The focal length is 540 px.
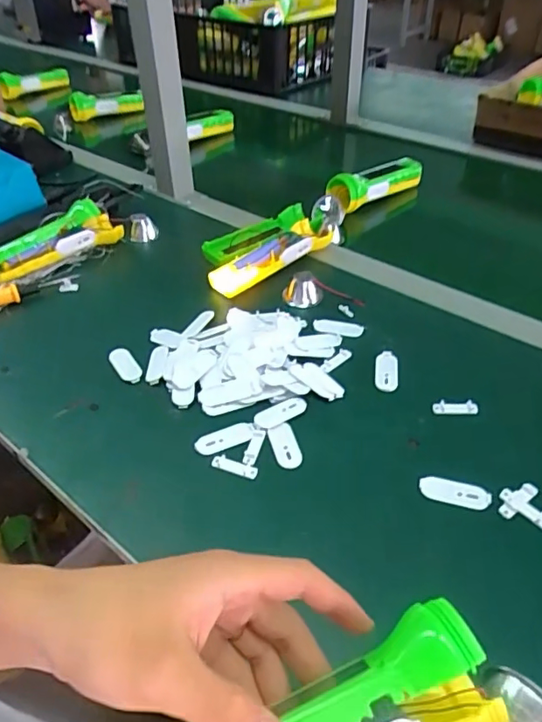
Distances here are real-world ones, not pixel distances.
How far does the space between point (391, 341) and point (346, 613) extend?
12.68 inches

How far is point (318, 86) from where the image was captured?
1399 mm

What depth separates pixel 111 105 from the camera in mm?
1178

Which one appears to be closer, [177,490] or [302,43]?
[177,490]

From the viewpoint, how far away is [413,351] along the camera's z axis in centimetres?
53.2

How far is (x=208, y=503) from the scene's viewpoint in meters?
0.409

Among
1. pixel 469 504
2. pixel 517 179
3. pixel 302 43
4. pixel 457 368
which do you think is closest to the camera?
pixel 469 504

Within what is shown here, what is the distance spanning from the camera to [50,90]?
1298 millimetres

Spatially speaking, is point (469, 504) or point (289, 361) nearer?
point (469, 504)

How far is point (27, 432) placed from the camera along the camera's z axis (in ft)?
1.526

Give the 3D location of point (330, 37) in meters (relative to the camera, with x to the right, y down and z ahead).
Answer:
(0.154, -0.844, 1.417)

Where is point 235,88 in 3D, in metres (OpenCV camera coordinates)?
(-0.088, -0.679, 1.358)

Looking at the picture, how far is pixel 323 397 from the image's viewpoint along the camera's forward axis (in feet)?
1.585

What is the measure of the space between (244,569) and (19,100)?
137.7cm

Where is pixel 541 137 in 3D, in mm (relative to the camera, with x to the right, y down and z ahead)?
(484, -399, 973)

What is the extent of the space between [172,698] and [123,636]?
1.22 inches

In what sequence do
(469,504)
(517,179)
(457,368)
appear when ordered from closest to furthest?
(469,504) < (457,368) < (517,179)

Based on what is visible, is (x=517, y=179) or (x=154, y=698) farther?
(x=517, y=179)

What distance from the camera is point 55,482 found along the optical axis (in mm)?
422

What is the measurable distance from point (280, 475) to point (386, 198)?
554 mm

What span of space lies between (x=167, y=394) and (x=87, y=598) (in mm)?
266

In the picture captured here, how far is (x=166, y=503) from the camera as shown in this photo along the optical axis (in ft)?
1.341

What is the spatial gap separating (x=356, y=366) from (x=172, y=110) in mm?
470
